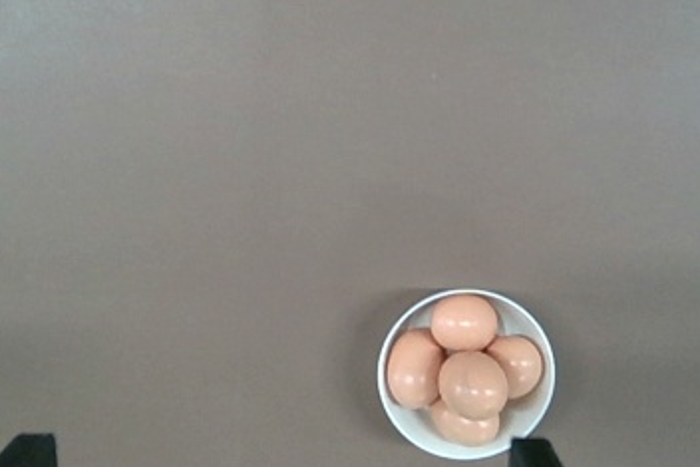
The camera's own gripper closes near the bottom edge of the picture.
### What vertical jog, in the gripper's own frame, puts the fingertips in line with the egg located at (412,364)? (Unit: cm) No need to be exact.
11 centimetres down

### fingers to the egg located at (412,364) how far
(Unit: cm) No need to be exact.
36 centimetres

